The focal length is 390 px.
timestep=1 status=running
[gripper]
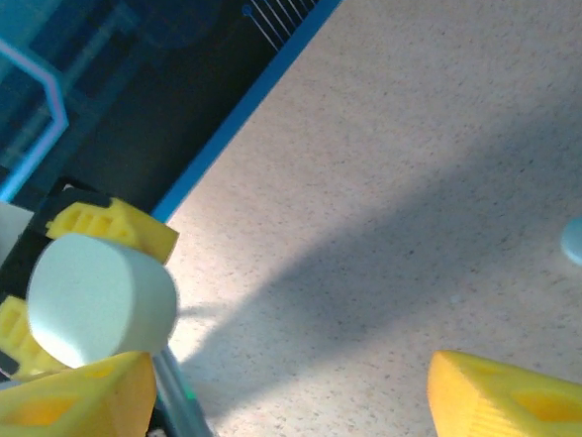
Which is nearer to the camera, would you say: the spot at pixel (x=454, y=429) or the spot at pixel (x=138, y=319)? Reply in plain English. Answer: The spot at pixel (x=454, y=429) sits closer.
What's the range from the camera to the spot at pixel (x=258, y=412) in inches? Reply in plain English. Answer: 16 inches, roughly.
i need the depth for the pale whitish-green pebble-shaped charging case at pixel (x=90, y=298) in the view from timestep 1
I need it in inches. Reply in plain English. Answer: About 5 inches.
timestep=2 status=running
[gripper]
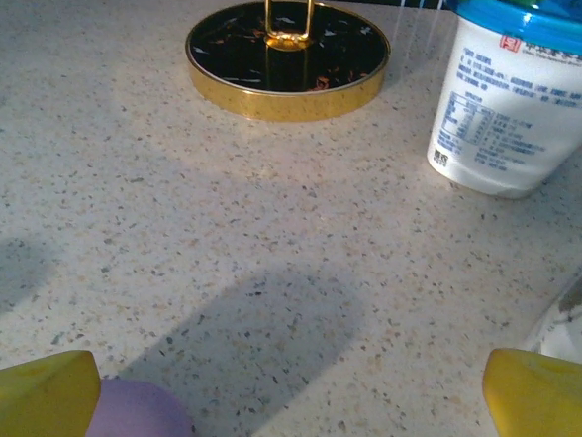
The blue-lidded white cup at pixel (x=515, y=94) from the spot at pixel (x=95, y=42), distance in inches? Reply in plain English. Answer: About 13 inches.
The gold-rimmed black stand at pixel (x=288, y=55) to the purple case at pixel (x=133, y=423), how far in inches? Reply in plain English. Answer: I'd say 10 inches.
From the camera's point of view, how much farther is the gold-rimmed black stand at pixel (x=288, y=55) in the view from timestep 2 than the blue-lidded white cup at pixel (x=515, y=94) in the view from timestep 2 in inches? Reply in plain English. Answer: 4 inches more distance.
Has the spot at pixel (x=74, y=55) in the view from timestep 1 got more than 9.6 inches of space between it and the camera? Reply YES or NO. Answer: YES
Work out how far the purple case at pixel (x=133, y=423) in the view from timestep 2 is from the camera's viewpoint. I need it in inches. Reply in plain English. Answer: It's 5 inches away.
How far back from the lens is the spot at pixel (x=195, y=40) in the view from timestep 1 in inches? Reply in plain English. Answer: Around 25 inches.
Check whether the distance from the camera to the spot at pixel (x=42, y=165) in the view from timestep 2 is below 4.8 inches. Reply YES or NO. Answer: NO
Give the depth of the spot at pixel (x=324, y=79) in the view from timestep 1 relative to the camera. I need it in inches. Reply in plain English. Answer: About 24 inches from the camera.
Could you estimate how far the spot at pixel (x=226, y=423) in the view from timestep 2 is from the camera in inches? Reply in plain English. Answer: I'd say 6 inches.
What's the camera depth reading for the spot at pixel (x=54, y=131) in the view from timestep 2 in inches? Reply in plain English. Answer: 10 inches, roughly.
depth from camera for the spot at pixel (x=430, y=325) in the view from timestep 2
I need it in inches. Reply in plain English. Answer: It's 7 inches away.
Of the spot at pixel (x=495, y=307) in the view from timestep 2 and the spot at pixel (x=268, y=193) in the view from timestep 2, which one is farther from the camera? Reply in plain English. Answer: The spot at pixel (x=268, y=193) in the view from timestep 2 is farther.
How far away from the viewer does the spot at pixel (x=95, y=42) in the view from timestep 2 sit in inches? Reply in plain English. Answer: The camera is 13 inches from the spot at pixel (x=95, y=42) in the view from timestep 2.
